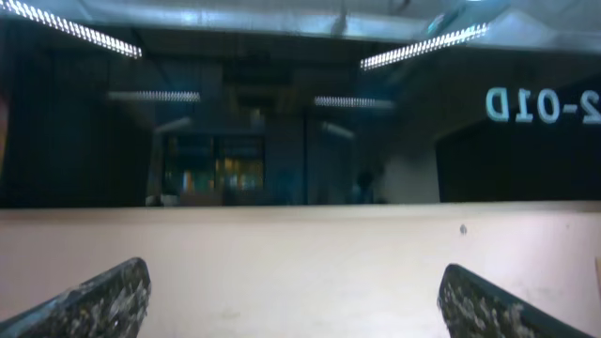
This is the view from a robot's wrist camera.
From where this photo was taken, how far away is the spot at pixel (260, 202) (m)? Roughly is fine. 0.75 m.
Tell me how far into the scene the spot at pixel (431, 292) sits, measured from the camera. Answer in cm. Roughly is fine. 69 cm.
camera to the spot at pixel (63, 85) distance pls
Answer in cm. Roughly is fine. 71 cm.
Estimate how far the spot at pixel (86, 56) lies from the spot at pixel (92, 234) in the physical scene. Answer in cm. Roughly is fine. 42 cm.
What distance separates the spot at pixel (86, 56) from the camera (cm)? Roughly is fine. 72 cm.
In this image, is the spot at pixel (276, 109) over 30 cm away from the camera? Yes.
